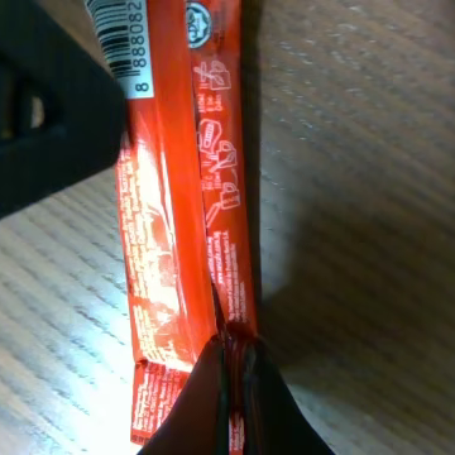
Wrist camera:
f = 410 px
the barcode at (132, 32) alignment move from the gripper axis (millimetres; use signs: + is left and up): [+18, +72]
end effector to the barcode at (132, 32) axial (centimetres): 1.5
